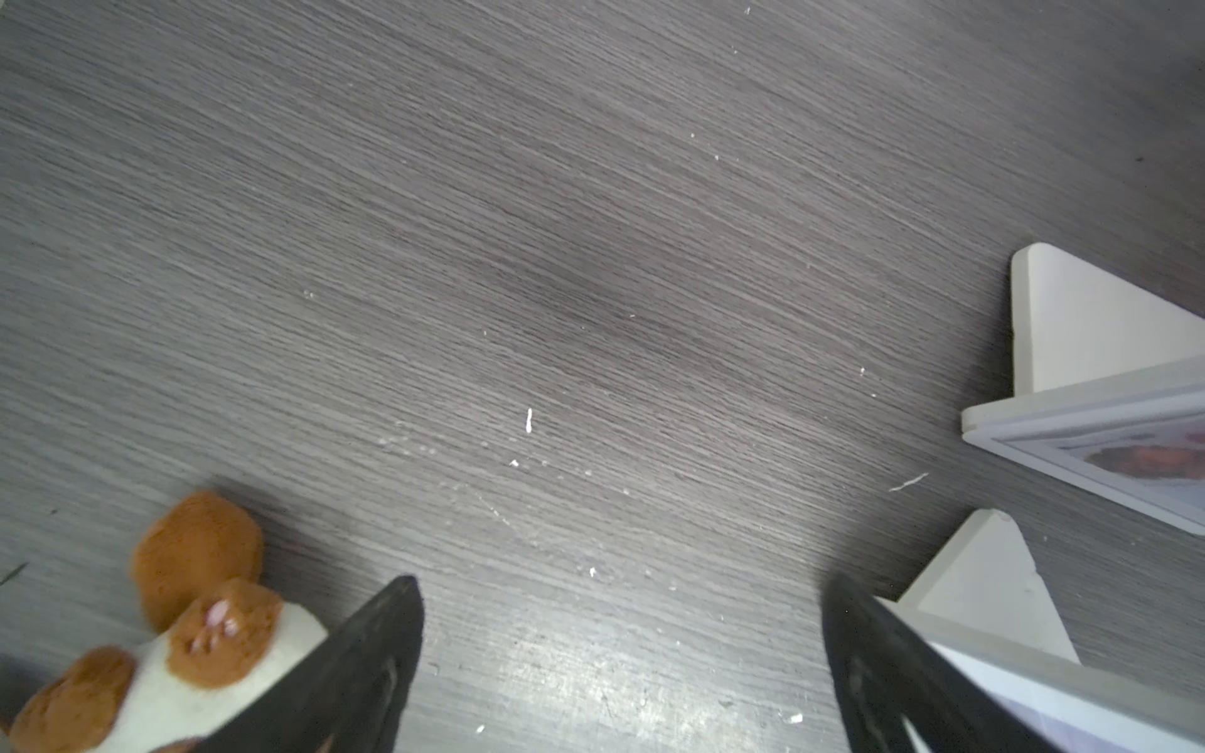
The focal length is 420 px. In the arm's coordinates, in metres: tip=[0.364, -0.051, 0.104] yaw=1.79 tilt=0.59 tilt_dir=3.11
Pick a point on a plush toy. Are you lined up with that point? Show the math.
Plush toy: at (144, 699)
Where the gripper would land: (580, 508)
Offset right in the image ≈ -0.133 m
Offset up in the image ≈ -0.039 m
Image right, in the arm's axes = (cos(yaw), sin(yaw)) = (cos(1.79), sin(1.79)) = (-0.217, 0.976)
Image up, in the arm's axes = (-sin(yaw), cos(yaw)) = (-0.976, -0.217)
Move = offset right × image right + offset up × image up = -0.133 × (-0.217, 0.976) + (-0.039) × (-0.976, -0.217) = (0.067, -0.121) m
Target = tip + move = (0.364, -0.051) + (0.067, -0.121) = (0.431, -0.172) m
Distance to move = √(0.067² + (-0.121)²) = 0.138 m
Lined up (within 0.02 m)? 0.138 ≥ 0.02, so no
